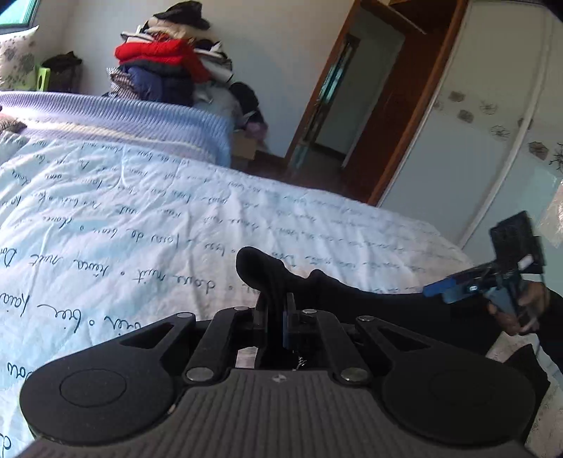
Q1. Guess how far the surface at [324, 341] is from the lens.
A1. About 3.0 inches from the camera.

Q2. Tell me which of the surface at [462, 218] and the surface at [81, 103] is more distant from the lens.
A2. The surface at [462, 218], by depth.

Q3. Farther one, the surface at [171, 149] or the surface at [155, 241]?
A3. The surface at [171, 149], I'd say.

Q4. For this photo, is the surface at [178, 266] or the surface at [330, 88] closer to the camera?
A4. The surface at [178, 266] is the nearer one.

